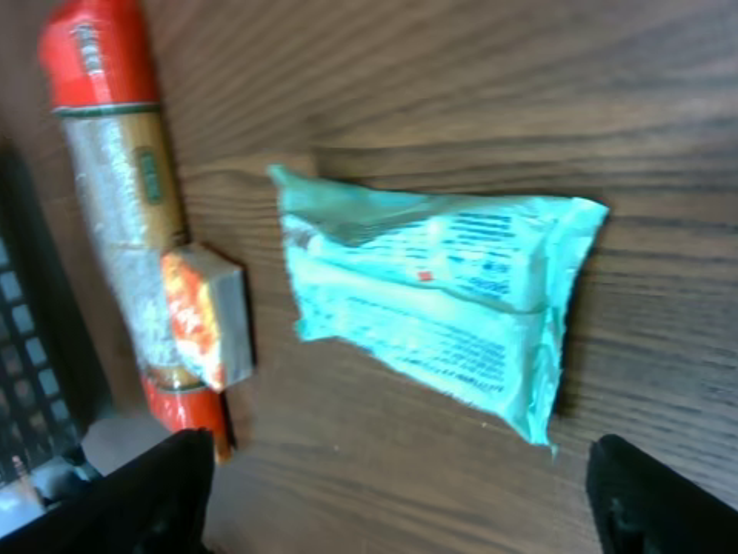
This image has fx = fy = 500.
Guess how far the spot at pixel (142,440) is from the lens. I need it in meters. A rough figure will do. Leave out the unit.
0.56

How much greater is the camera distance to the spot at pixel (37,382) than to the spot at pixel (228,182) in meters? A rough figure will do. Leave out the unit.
0.28

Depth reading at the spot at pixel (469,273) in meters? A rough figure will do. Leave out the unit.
0.15

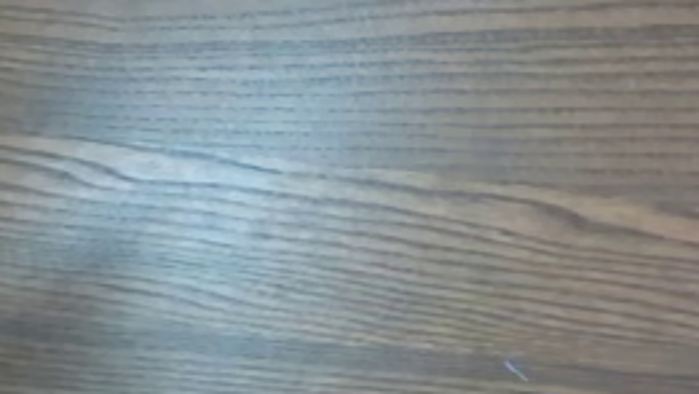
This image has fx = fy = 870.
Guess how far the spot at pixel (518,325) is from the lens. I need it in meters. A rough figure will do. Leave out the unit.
0.39

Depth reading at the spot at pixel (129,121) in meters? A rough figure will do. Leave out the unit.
0.34

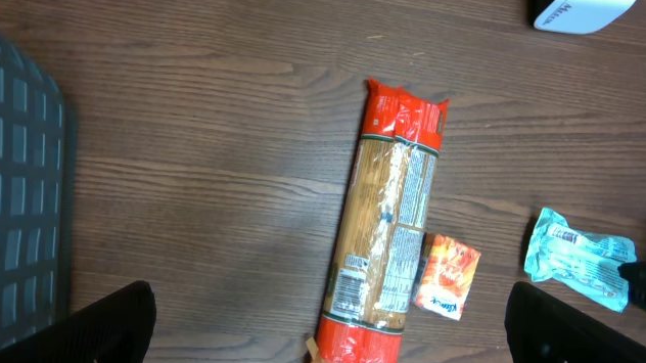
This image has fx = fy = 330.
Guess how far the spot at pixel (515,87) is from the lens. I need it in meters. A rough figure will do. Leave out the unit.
0.39

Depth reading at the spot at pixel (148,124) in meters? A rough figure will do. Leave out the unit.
0.34

